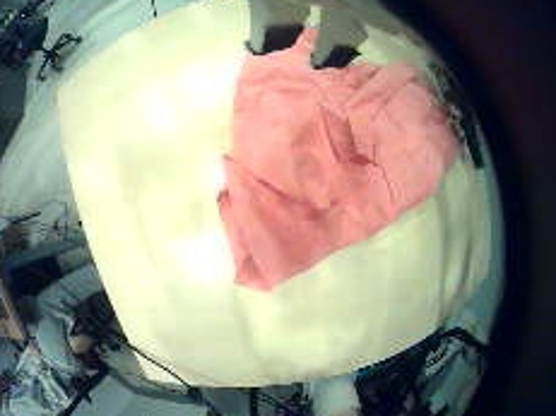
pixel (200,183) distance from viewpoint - 235 millimetres
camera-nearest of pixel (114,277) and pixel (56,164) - pixel (114,277)
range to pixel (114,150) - 212 millimetres
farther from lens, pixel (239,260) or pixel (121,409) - pixel (121,409)
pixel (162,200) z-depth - 226 millimetres
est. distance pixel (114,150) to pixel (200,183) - 167 millimetres
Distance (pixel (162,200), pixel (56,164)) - 1772 millimetres
